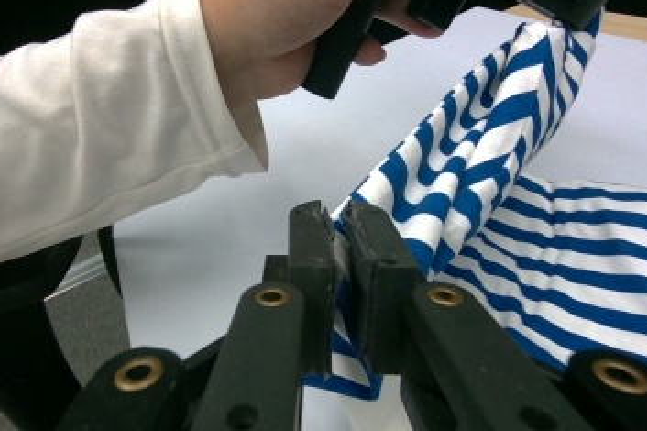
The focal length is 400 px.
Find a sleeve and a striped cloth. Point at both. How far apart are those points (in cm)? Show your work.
Sleeve: pixel (72, 131), depth ≈ 19.4 cm
Striped cloth: pixel (563, 252), depth ≈ 21.3 cm
Gap across the image ≈ 26.1 cm
Depth gap = 21.3 − 19.4 = 1.9 cm
Distance = √(gap across the image² + depth gap²) = √(26.1² + 1.9²) = 26.2 cm
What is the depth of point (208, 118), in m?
0.196
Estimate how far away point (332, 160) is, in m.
0.326
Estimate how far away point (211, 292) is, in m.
0.253
